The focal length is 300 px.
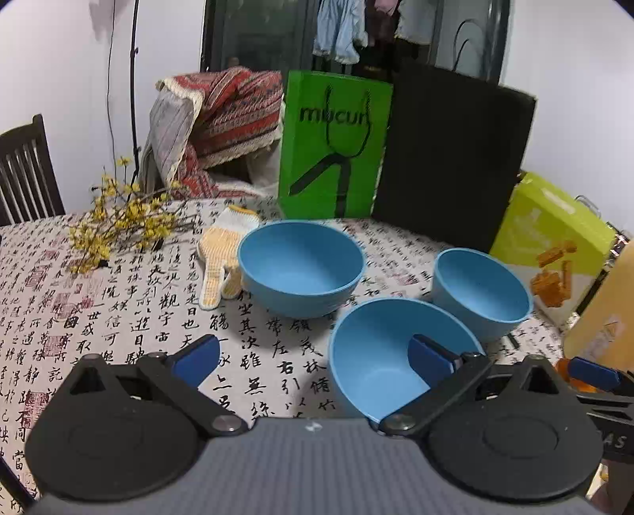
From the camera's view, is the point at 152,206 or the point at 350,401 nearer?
the point at 350,401

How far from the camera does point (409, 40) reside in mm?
2168

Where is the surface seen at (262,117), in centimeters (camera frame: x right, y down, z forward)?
(-18.3, -51.2, 93.5)

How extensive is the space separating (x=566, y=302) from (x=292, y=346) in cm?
45.6

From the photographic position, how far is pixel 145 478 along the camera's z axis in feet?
0.120

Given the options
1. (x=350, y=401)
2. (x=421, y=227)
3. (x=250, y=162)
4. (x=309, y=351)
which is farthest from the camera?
(x=250, y=162)

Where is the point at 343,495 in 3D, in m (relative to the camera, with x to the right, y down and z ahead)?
(0.005, 0.040, 0.039)

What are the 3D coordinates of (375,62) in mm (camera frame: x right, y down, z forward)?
(614, -2042, 2458)

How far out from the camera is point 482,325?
0.971 feet

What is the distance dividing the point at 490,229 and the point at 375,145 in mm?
277

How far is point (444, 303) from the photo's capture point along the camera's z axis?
33.0cm

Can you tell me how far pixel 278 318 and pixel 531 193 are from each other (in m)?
0.478

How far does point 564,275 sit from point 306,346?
43.8 centimetres

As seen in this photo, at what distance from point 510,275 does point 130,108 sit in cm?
182.9

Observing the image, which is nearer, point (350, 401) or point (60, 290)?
point (350, 401)

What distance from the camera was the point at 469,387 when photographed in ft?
0.241

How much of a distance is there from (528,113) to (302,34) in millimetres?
1730

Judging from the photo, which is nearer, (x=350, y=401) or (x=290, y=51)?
(x=350, y=401)

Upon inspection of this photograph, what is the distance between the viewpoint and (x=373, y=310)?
29.5cm

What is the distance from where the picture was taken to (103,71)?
112.1 centimetres

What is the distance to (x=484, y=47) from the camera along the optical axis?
5.632 ft

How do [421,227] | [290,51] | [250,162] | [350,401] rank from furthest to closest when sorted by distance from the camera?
[290,51]
[250,162]
[421,227]
[350,401]

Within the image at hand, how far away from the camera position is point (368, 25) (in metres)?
1.999
